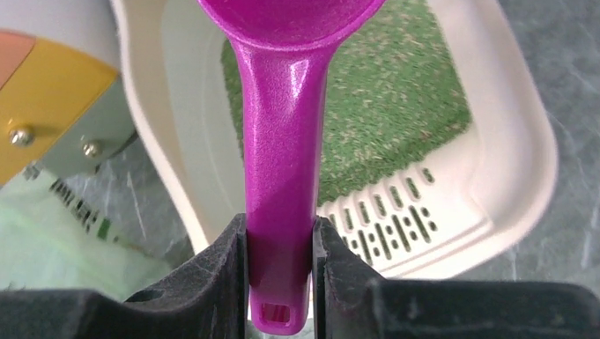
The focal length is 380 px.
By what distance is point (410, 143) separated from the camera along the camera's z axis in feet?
1.088

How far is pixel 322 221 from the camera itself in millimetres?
136

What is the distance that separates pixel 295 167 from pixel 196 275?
0.134ft

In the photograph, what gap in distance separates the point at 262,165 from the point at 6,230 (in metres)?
0.262

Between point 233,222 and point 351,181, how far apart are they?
0.226 meters

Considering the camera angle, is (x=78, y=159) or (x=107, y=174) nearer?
(x=78, y=159)

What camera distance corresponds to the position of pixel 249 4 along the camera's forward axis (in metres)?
0.093

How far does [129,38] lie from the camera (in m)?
0.321

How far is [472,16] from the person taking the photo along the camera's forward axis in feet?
0.698

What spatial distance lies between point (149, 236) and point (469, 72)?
40.9cm

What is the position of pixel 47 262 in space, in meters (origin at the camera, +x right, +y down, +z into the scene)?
(-0.194, 0.072, 0.290)

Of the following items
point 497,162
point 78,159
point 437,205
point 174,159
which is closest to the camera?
point 497,162

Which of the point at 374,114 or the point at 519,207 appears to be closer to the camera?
the point at 519,207

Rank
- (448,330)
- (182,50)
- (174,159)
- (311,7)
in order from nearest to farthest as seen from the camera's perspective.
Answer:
(448,330) → (311,7) → (174,159) → (182,50)

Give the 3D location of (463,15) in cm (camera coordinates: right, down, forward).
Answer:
(9.1, -8.6, 21.3)

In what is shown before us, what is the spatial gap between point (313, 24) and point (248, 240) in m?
0.070

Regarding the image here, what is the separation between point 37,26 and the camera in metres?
0.335

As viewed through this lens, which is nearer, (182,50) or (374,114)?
(374,114)

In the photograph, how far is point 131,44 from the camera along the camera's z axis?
12.59 inches

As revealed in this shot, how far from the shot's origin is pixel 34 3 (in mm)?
349

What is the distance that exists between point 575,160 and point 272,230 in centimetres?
26.4

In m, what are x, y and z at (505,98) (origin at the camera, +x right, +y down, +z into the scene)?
(0.114, -0.040, 0.211)

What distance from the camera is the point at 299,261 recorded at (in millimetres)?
129
